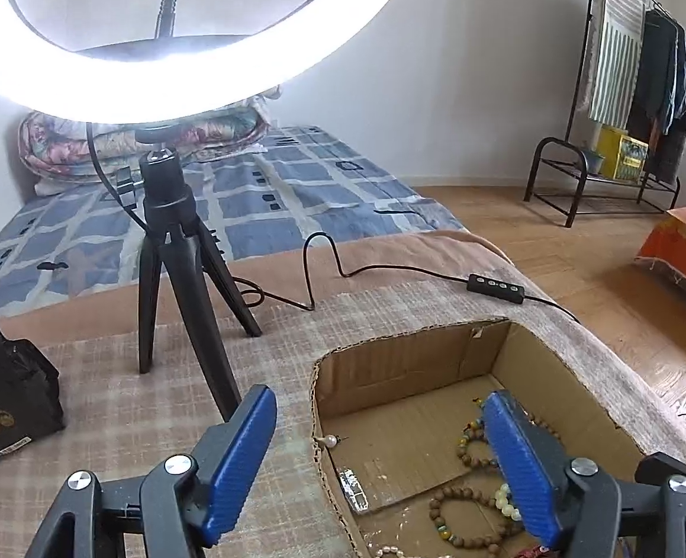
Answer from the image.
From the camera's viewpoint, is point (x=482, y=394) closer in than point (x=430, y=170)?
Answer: Yes.
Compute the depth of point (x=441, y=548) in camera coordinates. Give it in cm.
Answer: About 16.6 centimetres from the camera.
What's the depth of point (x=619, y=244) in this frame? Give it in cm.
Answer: Around 139.4 centimetres.
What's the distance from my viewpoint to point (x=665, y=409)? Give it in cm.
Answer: About 23.7 centimetres.
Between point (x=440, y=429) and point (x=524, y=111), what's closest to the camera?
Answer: Going with point (x=440, y=429).
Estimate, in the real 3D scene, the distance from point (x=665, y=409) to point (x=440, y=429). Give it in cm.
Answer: 24.7 centimetres
